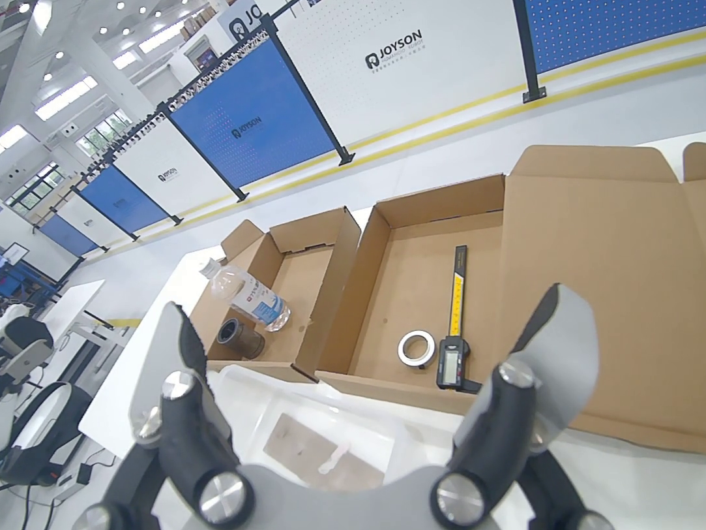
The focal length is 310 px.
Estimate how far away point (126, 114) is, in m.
4.735
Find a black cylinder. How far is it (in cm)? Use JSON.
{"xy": [234, 333], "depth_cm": 53.6}
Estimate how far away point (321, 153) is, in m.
2.882
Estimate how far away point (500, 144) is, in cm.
185.7
